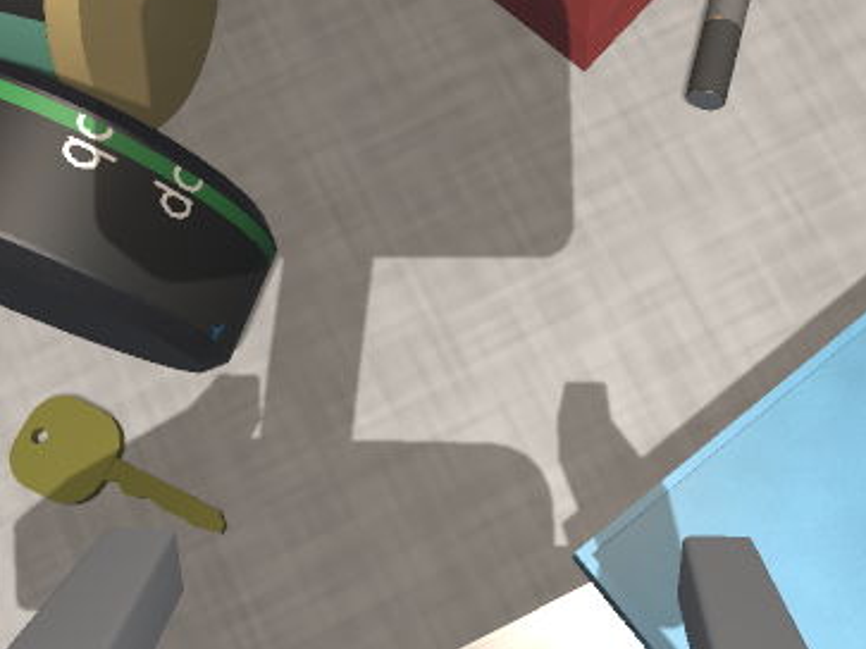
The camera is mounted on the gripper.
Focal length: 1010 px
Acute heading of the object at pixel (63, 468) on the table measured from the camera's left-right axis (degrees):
28
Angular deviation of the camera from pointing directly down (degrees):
17
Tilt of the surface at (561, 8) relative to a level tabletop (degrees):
90
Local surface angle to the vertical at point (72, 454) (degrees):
90
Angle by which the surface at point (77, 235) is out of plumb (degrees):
56
